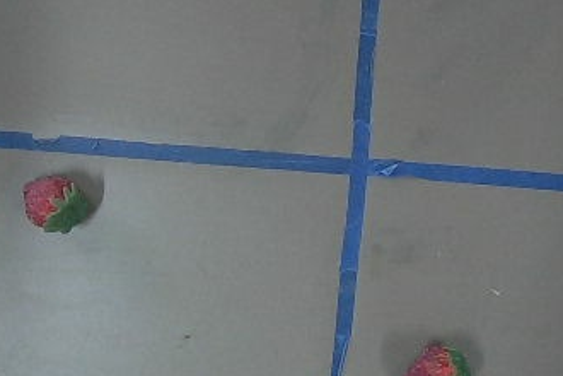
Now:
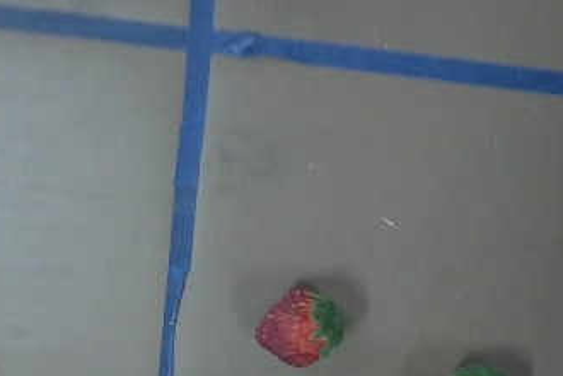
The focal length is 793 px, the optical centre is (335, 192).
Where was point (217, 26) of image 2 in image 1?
[371, 156]
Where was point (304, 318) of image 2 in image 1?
[444, 365]
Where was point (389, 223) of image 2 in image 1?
[497, 293]
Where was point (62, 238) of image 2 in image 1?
[256, 316]
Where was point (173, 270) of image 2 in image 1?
[338, 337]
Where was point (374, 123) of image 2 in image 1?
[483, 221]
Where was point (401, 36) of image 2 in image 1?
[500, 159]
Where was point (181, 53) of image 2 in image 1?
[346, 176]
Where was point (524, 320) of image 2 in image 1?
out of view
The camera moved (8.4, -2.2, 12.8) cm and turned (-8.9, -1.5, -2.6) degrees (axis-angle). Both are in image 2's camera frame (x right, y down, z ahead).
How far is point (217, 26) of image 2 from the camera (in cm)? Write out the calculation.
Same point in image 1: (371, 156)
Lens distortion: small
Without the rotation = (371, 156) rotated by (8.9, 1.5, 2.6) degrees = (397, 33)
Disparity in x = 397 − 217 = 180 px
Pixels from centre = 397 − 335 = 62 px
Depth = (focal length × move right − pixels from centre × move ahead) / disparity = (793 × 8.4 − 62 × 12.8) / 180 = (6661.2 − 793.6) / 180 = 5867.6 / 180 = 32.6 cm
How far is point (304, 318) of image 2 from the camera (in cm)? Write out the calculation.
Same point in image 1: (444, 365)
Lens distortion: small
Without the rotation = (444, 365) rotated by (8.9, 1.5, 2.6) degrees = (458, 245)
Disparity in x = 458 − 304 = 154 px
Pixels from centre = 458 − 335 = 123 px
Depth = (focal length × move right − pixels from centre × move ahead) / disparity = (793 × 8.4 − 123 × 12.8) / 154 = (6661.2 − 1574.4) / 154 = 5086.8 / 154 = 33.0 cm
